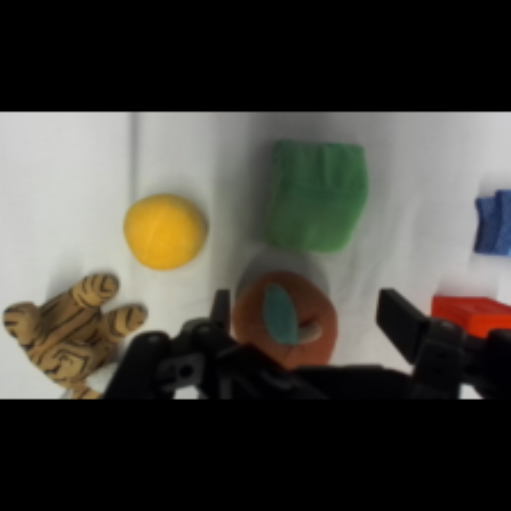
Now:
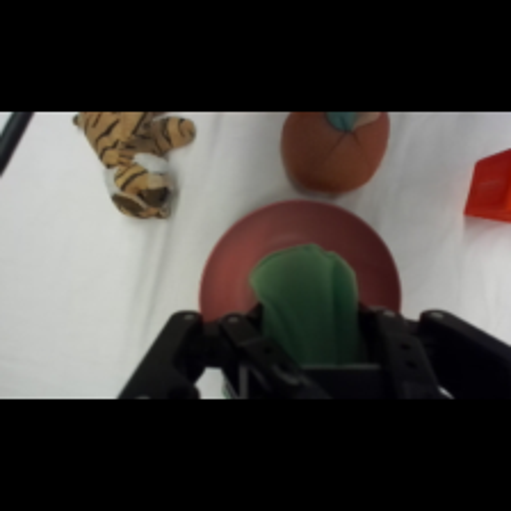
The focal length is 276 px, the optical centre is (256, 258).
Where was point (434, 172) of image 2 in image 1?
hidden
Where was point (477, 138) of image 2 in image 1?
[432, 273]
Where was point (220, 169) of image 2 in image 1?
hidden
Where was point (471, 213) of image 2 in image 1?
hidden
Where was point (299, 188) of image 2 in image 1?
hidden
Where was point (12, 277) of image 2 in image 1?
out of view
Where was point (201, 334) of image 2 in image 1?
on the gripper
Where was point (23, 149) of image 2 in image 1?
out of view
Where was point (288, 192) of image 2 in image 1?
hidden
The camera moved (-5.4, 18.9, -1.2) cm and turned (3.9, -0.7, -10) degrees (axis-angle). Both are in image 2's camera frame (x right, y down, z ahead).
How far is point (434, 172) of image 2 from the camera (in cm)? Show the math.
Match in image 1: hidden, so can't triangulate
Estimated depth ~ 28.9 cm
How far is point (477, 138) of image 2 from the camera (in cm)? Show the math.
Match in image 1: (432, 273)
Lens distortion: small
Without the rotation = (432, 273) rotated by (-3.9, 0.7, 10) degrees = (431, 323)
Parallax in y = 323 - 138 = 185 px
Pixels from centre = 323 - 258 = 65 px
Depth = (focal length * move down - pixels from centre * move ahead) / parallax = (276 * 18.9 - 65 * (-1.2)) / 185 = (5216.4 - (-78)) / 185 = 5294.4 / 185 = 28.6 cm
